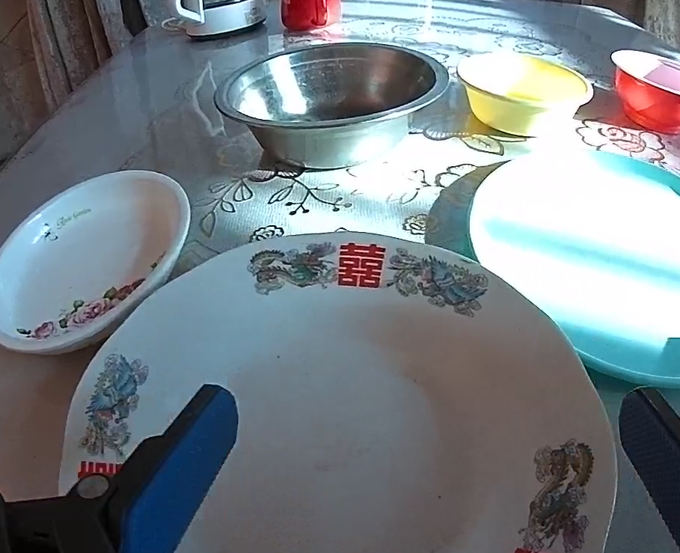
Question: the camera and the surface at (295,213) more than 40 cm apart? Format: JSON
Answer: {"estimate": false}

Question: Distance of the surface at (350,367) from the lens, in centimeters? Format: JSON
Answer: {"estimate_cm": 19}

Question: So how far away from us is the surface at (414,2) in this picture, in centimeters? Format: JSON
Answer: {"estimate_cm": 71}

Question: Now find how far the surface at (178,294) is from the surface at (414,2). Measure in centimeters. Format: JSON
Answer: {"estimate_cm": 74}

